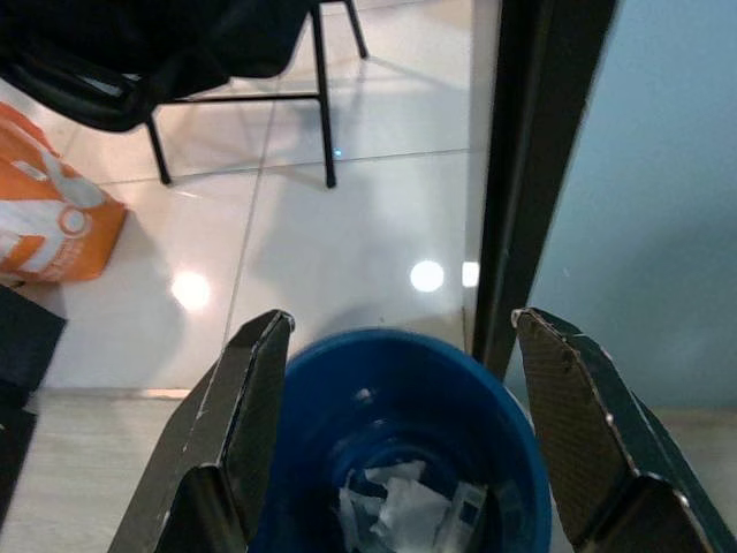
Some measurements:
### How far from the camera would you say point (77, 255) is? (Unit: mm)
892 mm

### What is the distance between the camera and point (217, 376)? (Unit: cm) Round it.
8 cm

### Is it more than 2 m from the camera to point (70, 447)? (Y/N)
N

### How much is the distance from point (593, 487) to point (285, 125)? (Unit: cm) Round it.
111 cm

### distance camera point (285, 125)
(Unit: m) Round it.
1.09 m

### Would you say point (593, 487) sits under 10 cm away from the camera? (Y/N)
Y

